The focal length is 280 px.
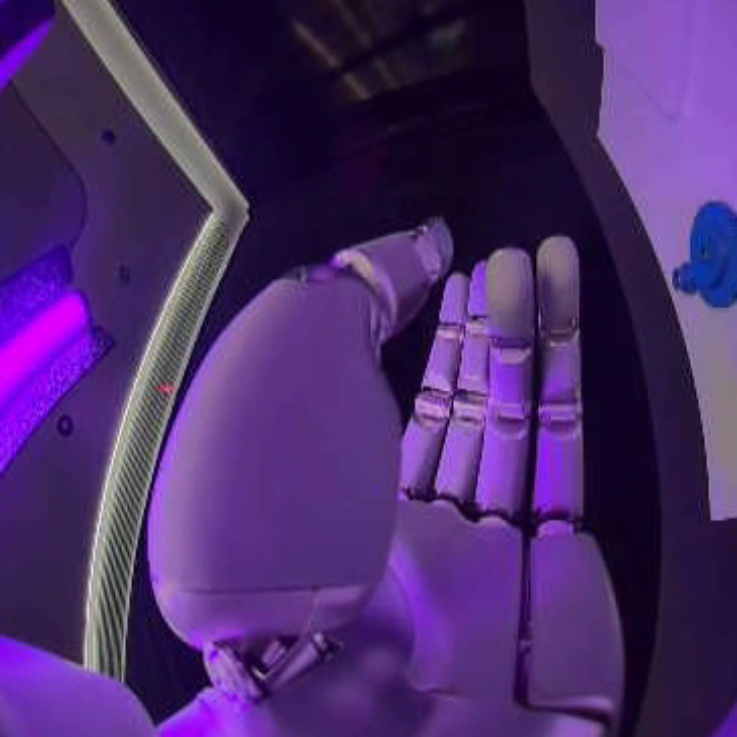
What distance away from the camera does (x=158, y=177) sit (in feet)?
4.252

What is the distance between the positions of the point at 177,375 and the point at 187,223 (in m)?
0.808

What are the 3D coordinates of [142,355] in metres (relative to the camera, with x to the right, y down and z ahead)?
(-1.350, -0.035, 1.325)

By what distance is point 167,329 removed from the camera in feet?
4.743

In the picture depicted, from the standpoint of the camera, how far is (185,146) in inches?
55.52

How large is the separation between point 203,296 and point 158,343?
1.290 feet

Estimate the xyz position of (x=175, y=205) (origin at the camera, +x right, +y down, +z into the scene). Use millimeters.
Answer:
(-1288, -831, 1422)

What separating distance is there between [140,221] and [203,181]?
1.722 feet

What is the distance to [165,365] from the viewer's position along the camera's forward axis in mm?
1443

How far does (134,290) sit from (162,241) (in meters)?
0.312

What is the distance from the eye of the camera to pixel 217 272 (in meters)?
1.709

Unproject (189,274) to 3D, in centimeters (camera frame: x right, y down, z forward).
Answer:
(-118.3, -47.3, 154.2)

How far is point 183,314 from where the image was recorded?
1.527 metres

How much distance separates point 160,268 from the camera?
1.389 meters

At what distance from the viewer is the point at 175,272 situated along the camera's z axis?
1.469 meters

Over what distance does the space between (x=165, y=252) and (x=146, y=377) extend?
0.636m

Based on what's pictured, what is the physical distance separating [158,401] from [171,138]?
55.33 inches

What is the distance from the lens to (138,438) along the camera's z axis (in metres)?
1.307
